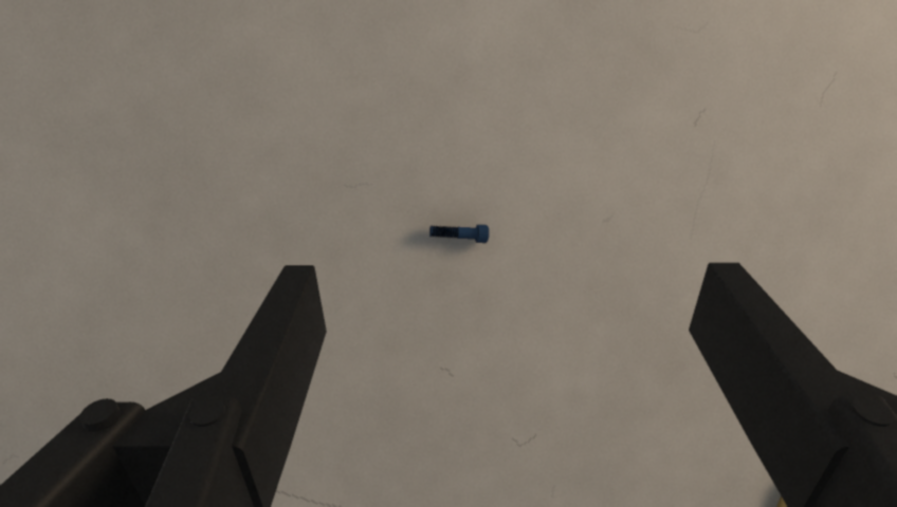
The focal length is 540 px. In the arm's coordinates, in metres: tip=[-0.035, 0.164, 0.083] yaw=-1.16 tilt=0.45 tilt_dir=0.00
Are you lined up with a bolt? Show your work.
Bolt: at (461, 232)
Going straight down, the gripper lands at: (450, 250)
Error right in the image ≈ 0.003 m
Error up in the image ≈ 0.006 m
Image right, in the arm's axes = (cos(yaw), sin(yaw)) = (cos(-1.16), sin(-1.16)) = (0.399, -0.917)
Image up, in the arm's axes = (-sin(yaw), cos(yaw)) = (0.917, 0.399)
Move = error right × image right + error up × image up = 0.003 × (0.399, -0.917) + 0.006 × (0.917, 0.399) = (0.007, 0.000) m
New position = tip + move = (-0.035, 0.164) + (0.007, 0.000) = (-0.028, 0.164) m
Length of the move = √(0.007² + 0.000²) = 0.007 m
Lined up (within 0.02 m)? 0.007 < 0.02, so yes
